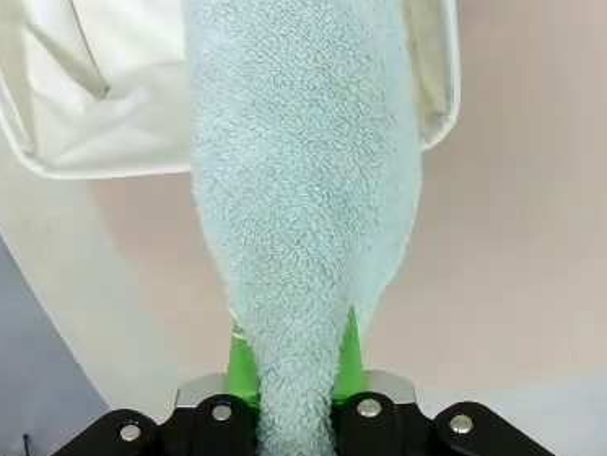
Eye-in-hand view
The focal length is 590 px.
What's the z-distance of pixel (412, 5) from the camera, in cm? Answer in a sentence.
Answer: Seen from the camera, pixel (412, 5) lies at a depth of 30.1 cm.
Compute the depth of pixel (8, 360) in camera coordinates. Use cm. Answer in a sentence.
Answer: The camera's distance to pixel (8, 360) comes out to 224.8 cm.
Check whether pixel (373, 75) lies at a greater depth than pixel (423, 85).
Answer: no
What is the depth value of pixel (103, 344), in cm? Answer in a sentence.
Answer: Measured from the camera, pixel (103, 344) is 207.1 cm away.
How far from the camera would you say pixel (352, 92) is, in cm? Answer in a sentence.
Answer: Pixel (352, 92) has a depth from the camera of 15.9 cm.
